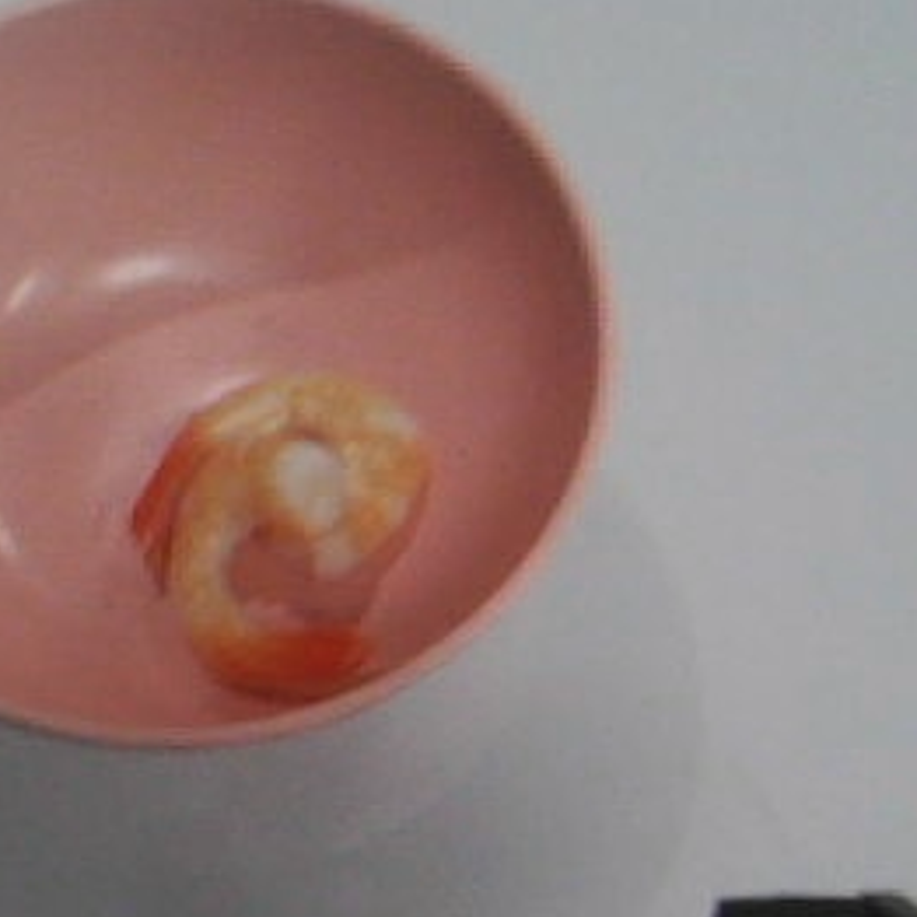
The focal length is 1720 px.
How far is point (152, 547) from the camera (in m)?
0.30
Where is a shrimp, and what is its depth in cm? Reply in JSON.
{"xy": [299, 470], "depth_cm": 28.8}
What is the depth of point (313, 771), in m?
0.30
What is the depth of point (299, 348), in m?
0.32
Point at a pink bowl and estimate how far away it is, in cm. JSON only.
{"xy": [152, 197], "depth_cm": 31.5}
